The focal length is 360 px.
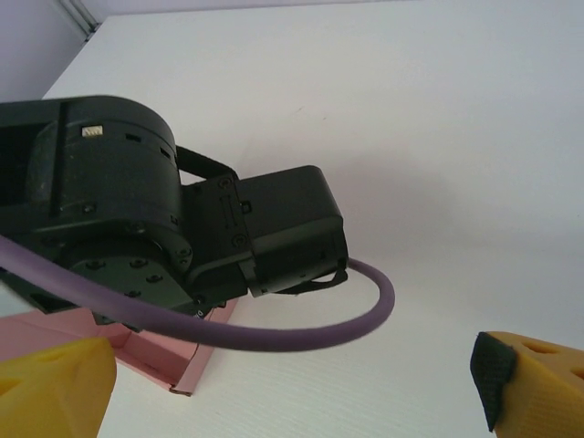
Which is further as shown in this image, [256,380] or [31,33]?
[31,33]

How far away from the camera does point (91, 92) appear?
624 millimetres

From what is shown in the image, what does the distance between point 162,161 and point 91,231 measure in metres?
0.04

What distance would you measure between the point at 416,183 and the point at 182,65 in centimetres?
44.0

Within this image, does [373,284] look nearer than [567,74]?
Yes

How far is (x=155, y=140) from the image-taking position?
14.6 cm

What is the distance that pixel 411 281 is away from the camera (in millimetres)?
328

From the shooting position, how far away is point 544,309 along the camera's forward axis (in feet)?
0.95

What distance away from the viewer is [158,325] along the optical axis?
8.7 cm

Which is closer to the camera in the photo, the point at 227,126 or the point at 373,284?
the point at 373,284

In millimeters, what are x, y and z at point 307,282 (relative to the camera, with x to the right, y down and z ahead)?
(7, 35, 194)

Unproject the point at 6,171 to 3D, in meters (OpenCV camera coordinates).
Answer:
(-0.103, -0.017, 0.127)

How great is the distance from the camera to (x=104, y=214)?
0.11 metres

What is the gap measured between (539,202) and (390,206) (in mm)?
137

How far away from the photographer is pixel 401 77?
1.485 ft

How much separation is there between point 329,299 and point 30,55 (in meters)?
0.76

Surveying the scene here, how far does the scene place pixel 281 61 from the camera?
0.53 m

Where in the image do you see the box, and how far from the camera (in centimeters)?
(155,356), 35.8 centimeters
